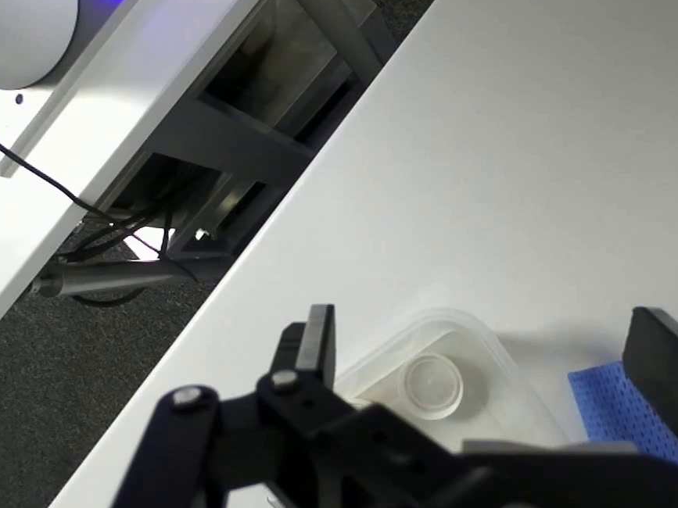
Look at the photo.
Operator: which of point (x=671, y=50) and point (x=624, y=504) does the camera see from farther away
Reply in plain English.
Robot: I think point (x=671, y=50).
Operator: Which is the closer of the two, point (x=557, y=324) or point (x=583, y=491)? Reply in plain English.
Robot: It's point (x=583, y=491).
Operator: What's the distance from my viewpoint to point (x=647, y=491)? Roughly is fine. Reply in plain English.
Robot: Estimated at 3 inches.
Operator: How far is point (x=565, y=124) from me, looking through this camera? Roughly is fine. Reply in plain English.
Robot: Roughly 10 inches from the viewpoint.
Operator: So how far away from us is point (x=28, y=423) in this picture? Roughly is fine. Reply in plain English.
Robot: Somewhere near 51 inches.
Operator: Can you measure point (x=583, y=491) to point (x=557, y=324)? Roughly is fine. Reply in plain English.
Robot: Roughly 7 inches in a straight line.
